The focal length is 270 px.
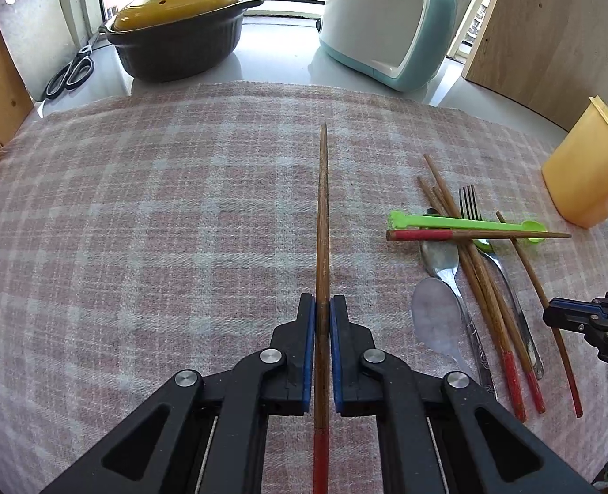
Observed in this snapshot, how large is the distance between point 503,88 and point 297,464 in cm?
56.9

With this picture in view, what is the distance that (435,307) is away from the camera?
159 millimetres

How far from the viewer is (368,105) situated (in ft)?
0.771

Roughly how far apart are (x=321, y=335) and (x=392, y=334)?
2.46 inches

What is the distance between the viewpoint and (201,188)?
175 mm

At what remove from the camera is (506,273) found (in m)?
0.176

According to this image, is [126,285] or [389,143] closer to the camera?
[126,285]

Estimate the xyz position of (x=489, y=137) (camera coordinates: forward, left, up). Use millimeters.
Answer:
(251, -220, 129)

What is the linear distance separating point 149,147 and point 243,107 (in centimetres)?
8.8

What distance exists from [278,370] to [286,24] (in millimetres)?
446

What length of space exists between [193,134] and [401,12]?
0.223m

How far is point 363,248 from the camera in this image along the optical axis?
17.1cm

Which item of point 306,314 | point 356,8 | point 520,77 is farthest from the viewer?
point 520,77

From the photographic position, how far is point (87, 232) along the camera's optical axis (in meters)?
0.150

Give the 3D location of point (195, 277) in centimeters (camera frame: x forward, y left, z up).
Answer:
(15.0, 6.4, -1.8)

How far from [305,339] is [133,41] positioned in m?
0.281

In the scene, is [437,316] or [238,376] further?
[437,316]

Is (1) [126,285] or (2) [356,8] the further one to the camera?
(2) [356,8]

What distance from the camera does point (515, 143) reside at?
0.261m

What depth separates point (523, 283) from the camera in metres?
0.175

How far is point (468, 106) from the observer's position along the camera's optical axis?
279 millimetres

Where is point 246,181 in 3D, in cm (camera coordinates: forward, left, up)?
(18.1, 4.0, 4.5)

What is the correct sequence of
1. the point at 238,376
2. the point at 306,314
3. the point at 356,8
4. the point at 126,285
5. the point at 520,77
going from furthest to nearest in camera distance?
the point at 520,77 → the point at 356,8 → the point at 126,285 → the point at 306,314 → the point at 238,376
